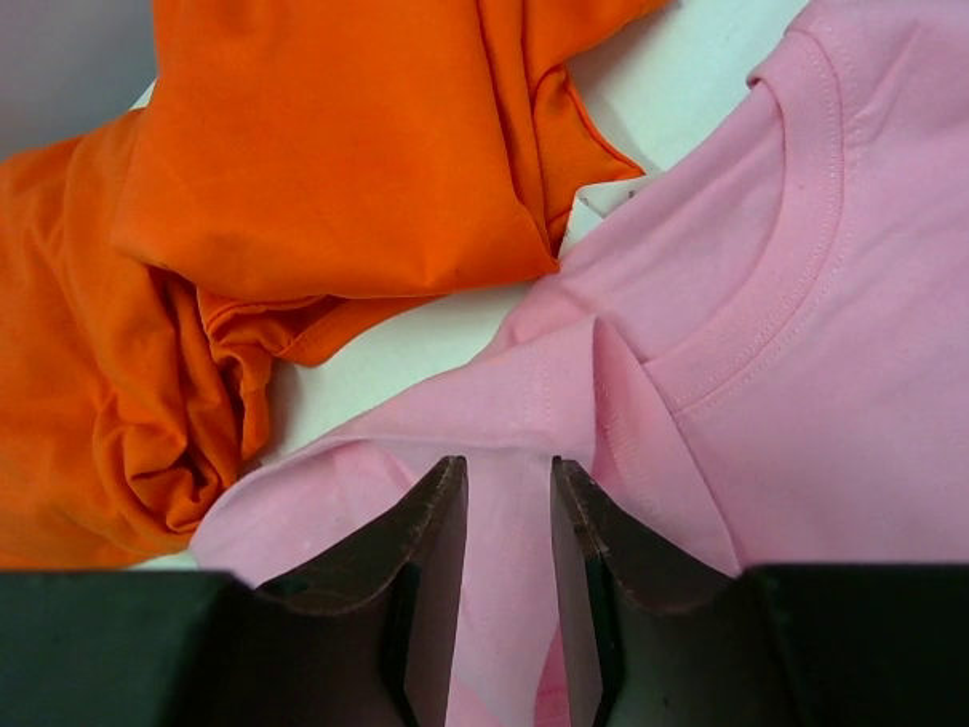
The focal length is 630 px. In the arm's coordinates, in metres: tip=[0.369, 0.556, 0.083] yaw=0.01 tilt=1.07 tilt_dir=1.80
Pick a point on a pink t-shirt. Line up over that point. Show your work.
Pink t-shirt: at (832, 368)
Going straight down, the gripper lands at: (506, 468)
Error right in the image ≈ 0.077 m
Error up in the image ≈ 0.029 m
Image right, in the arm's axes = (cos(yaw), sin(yaw)) = (cos(0.01), sin(0.01)) = (1.000, 0.010)
Image up, in the arm's axes = (-sin(yaw), cos(yaw)) = (-0.010, 1.000)
Move = error right · image right + error up · image up = 0.077 · (1.000, 0.010) + 0.029 · (-0.010, 1.000) = (0.077, 0.030) m
New position = tip + move = (0.369, 0.556) + (0.077, 0.030) = (0.446, 0.586) m
Length of the move = √(0.077² + 0.030²) = 0.083 m
Already lined up (within 0.02 m)? 0.083 ≥ 0.02, so no
